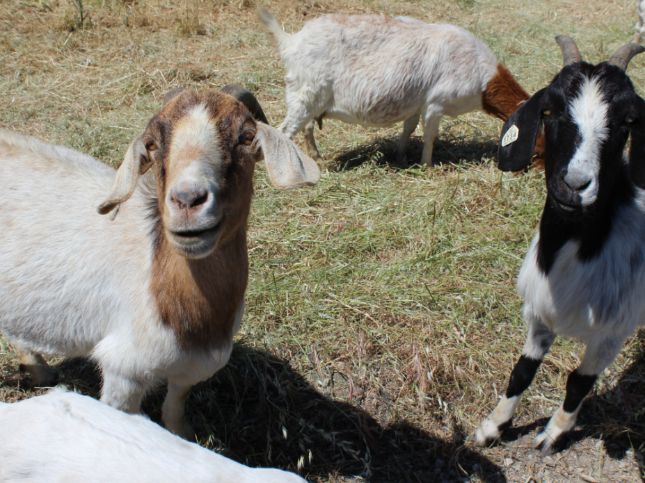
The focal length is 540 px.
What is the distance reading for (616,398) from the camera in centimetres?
321

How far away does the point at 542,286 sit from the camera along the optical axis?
268 cm

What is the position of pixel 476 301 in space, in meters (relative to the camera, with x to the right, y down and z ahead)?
(1.08, 0.42, 3.76)

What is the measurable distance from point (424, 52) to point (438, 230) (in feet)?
7.17

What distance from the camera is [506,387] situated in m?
3.21

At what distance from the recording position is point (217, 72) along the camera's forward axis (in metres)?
7.21

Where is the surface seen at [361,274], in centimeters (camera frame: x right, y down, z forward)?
(29, 24, 406)

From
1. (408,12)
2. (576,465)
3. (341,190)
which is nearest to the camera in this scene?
(576,465)

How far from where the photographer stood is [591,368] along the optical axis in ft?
8.92

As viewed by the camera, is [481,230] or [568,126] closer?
[568,126]

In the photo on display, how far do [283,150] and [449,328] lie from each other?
200 cm

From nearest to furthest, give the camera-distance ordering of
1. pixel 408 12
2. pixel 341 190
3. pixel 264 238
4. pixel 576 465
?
pixel 576 465 → pixel 264 238 → pixel 341 190 → pixel 408 12

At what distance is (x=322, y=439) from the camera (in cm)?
302

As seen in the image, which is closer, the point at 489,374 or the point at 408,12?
the point at 489,374

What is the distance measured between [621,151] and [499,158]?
52cm

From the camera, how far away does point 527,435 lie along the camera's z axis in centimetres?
307

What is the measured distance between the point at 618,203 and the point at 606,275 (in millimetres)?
352

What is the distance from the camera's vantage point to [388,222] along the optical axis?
463cm

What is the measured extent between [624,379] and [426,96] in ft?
11.3

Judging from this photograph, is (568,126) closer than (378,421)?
Yes

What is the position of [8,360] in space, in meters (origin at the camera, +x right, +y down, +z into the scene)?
(-1.94, 0.73, 3.44)

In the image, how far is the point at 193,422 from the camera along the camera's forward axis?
308 centimetres

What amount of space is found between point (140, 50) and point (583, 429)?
7.03m
